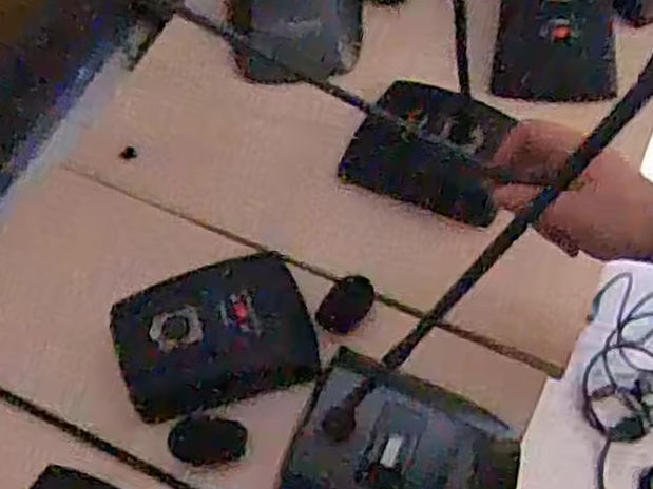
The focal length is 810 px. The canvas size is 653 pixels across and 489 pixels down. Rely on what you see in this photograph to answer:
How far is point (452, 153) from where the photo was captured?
625 mm

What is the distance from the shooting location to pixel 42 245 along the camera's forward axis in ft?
2.126

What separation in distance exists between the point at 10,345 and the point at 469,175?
0.368m

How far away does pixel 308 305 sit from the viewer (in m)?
0.603

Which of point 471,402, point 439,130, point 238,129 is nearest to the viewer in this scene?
point 471,402

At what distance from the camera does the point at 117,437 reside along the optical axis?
57.3 centimetres

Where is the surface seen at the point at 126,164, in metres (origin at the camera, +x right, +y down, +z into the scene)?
(-0.169, -0.067, 0.691)

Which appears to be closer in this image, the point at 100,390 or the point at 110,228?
the point at 100,390

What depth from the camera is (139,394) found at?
575 mm

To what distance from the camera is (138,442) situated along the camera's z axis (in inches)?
22.38

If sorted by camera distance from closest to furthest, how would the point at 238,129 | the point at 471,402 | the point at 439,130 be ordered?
1. the point at 471,402
2. the point at 439,130
3. the point at 238,129

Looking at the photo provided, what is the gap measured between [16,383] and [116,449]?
0.305 ft

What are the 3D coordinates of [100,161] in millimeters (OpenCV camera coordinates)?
(-189, -69, 687)

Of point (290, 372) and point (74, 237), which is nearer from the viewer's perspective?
point (290, 372)

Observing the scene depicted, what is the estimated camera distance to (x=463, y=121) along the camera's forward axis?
0.621 meters

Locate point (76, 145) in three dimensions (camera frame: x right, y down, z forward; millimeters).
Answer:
(-208, -82, 684)

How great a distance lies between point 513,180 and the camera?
19.52 inches

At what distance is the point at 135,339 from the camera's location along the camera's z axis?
1.905ft

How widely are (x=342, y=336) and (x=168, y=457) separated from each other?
14.7cm

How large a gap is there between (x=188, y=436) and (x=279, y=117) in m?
0.282

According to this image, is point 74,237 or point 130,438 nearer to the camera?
point 130,438

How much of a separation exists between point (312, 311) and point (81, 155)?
0.802 ft

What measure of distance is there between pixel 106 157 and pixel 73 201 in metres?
0.047
